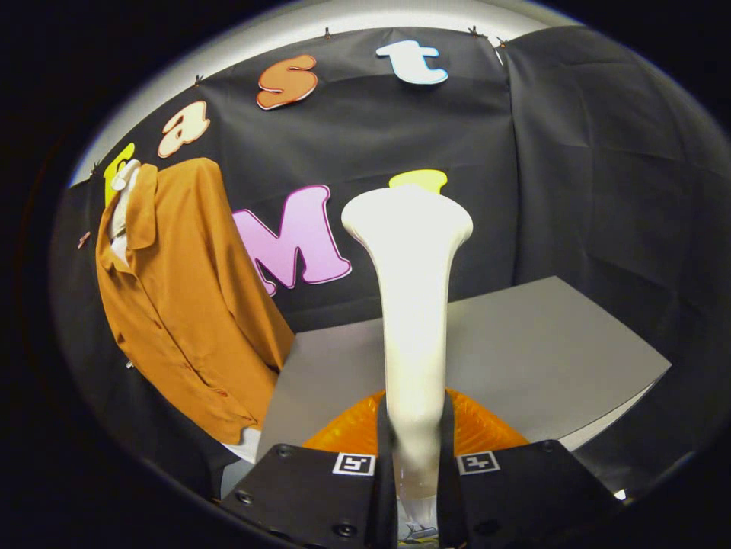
**Question:** Depth estimate for the white garment steamer seen at x=412, y=305, please. Report lengths in centimetres. Number only.
**Answer:** 11.9

**Question:** Find the distance between the grey table seen at x=534, y=343 and the white garment steamer seen at x=412, y=305. Report lengths in centimetres. Number only.
**Answer:** 26.3

**Question:** Is it the grey table seen at x=534, y=343 or the spot at x=262, y=236 that's closer to the camera?
**Answer:** grey table seen at x=534, y=343

**Question:** does the spot at x=582, y=326 sit closer to the lens than the spot at x=502, y=190 does
Yes or no?
**Answer:** yes

